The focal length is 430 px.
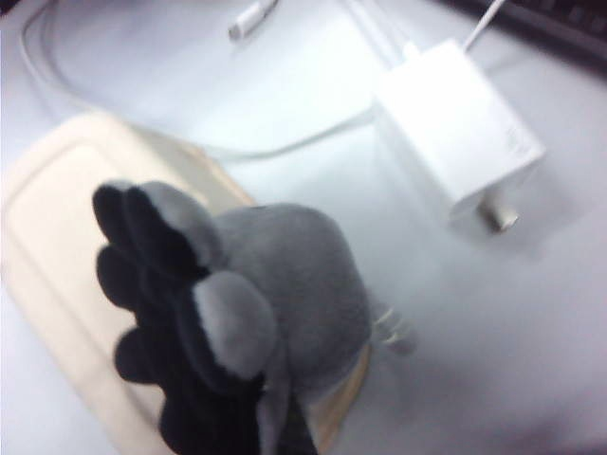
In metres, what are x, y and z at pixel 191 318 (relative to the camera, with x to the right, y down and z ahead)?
(-0.019, 0.015, 0.069)

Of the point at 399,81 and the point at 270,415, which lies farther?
the point at 399,81

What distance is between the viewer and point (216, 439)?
3.17 inches

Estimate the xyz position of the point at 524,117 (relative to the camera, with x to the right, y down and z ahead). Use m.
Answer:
(0.103, -0.052, 0.206)

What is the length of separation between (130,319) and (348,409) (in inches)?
3.66

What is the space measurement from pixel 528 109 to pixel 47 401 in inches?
10.37

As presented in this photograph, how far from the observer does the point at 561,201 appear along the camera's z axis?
0.627ft

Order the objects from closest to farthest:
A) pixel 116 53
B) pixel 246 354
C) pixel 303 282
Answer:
pixel 246 354 → pixel 303 282 → pixel 116 53

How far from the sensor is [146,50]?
26.1 centimetres

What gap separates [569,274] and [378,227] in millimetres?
81

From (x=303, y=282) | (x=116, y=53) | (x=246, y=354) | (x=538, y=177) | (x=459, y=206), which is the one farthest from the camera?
(x=116, y=53)

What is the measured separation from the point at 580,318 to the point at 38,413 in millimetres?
240

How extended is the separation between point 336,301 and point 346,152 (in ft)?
0.437

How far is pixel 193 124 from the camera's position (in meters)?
0.238

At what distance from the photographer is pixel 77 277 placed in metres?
0.163

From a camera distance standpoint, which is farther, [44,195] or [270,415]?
[44,195]

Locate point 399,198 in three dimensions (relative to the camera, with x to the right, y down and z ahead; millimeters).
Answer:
(43, -13, 204)

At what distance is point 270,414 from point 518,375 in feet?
0.436

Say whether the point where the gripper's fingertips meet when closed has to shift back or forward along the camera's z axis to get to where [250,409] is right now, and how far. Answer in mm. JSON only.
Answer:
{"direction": "back", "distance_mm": 21}

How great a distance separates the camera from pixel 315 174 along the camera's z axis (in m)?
0.215

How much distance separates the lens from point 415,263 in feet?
0.633

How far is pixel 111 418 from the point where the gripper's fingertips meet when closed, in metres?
0.082

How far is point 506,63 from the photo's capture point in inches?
8.53

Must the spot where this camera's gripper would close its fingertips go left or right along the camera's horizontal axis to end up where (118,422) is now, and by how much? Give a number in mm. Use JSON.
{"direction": "left", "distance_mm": 55}

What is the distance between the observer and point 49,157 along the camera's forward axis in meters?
0.183

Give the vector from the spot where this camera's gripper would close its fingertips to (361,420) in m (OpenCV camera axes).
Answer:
(0.030, 0.042, 0.080)
